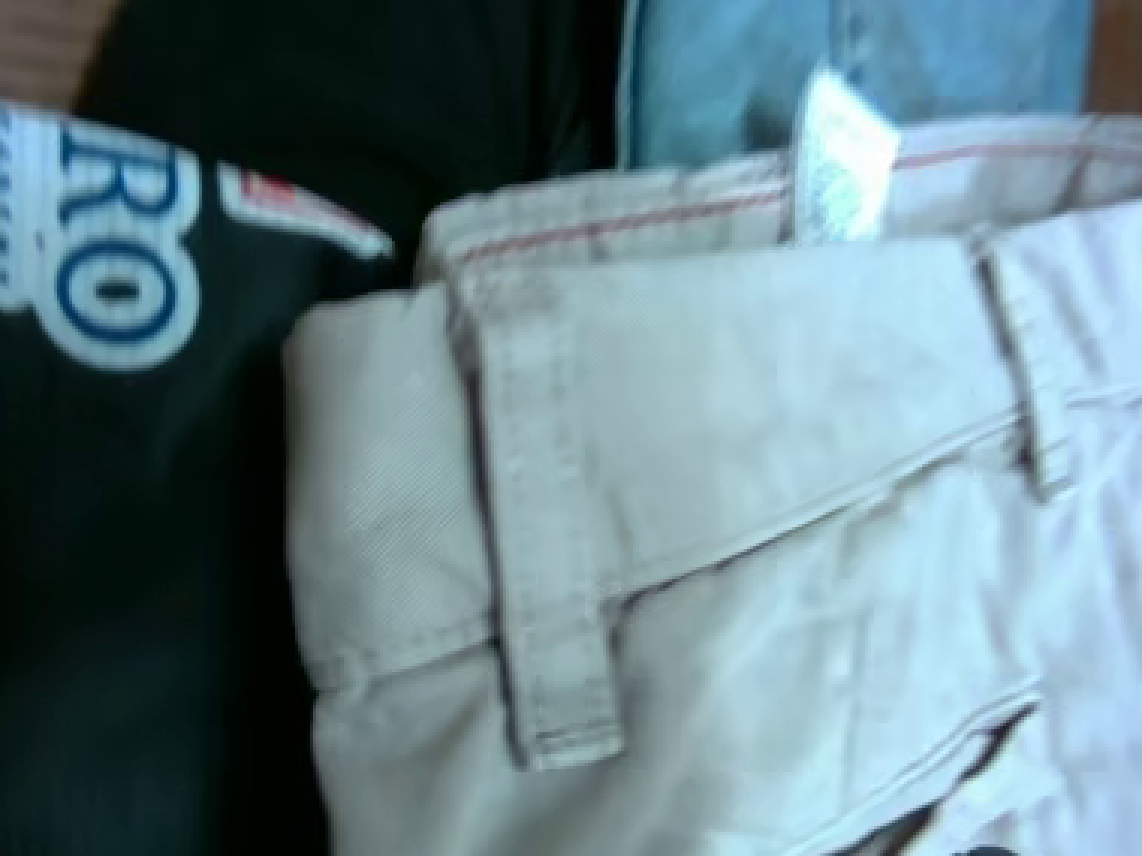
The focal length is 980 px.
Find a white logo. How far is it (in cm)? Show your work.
Position in the image: (82, 191)
Endpoints: (77, 356), (83, 121)
Apparent size = √((83 - 77)² + (356 - 121)²) = 235 px
Real size ≈ 2.6 cm
Distance from the camera = focal length × real size / apparent size = 980 × 2.6 / 235 = 10.8 cm
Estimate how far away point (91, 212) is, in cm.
11.1
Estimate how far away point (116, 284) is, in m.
0.11
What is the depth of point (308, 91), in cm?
13.0
